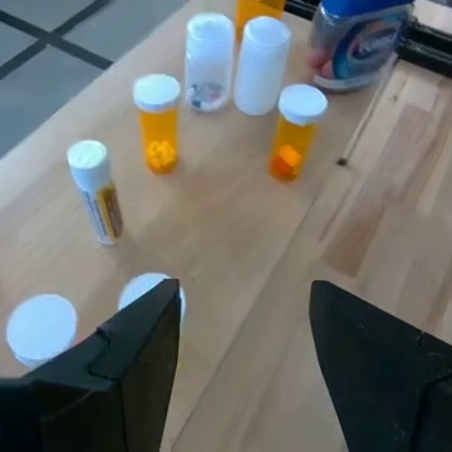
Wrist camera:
Exceeds 1 cm in width: the small orange bottle near column 304, row 101? yes
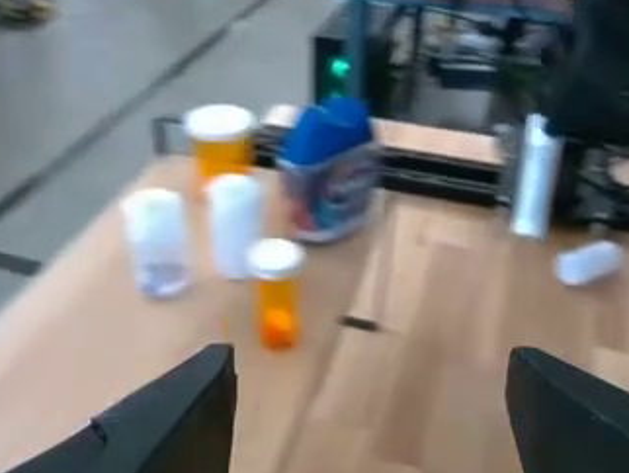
Exceeds 6 cm in width: the white bottle near column 233, row 192? no
